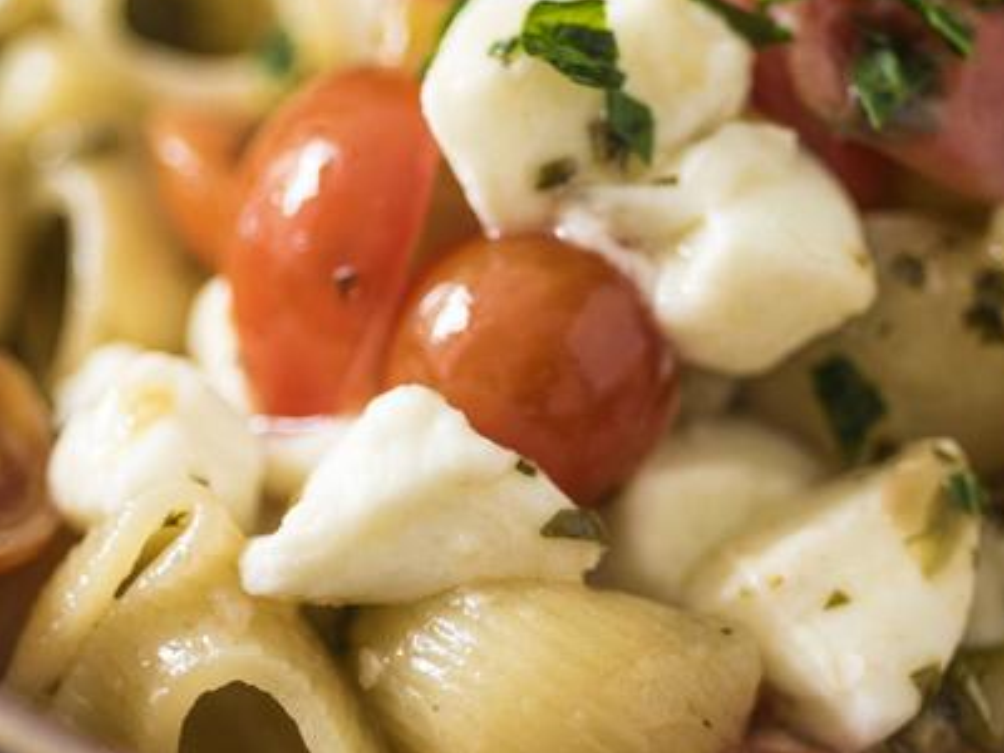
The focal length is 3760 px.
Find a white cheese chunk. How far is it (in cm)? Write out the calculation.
Position in the image: (415, 513)
Edge pixels: (247, 545), (568, 498)
Span in the image = sqrt((568 - 247)^2 + (545 - 498)^2) = 324 px
True span ≈ 2.0 cm
Depth = focal length * true span / span in the image = 3760 * 2.0 / 324 = 23.2 cm
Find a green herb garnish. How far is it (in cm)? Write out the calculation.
Position in the image: (588, 69)
Edge pixels: (538, 1), (651, 159)
Span in the image = sqrt((651 - 538)^2 + (159 - 1)^2) = 194 px
True span ≈ 1.3 cm
Depth = focal length * true span / span in the image = 3760 * 1.3 / 194 = 25.2 cm
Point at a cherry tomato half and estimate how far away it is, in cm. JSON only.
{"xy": [980, 99], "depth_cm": 25.1}
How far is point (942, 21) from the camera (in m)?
0.248
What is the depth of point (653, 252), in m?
0.246
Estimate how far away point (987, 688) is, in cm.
24.3
